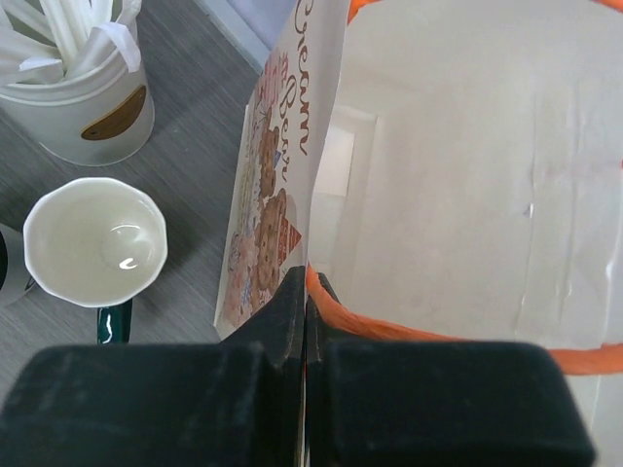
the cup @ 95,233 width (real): 8.2 centimetres
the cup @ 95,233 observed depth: 24.4 centimetres
